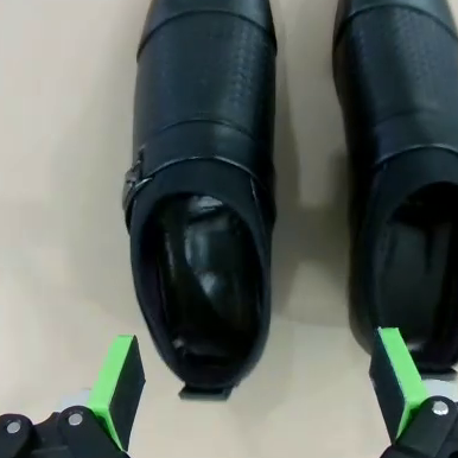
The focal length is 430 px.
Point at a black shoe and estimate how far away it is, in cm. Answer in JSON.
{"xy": [198, 197], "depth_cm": 20.4}
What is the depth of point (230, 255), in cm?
20.9
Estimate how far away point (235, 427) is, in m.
0.313
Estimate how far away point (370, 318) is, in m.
0.211
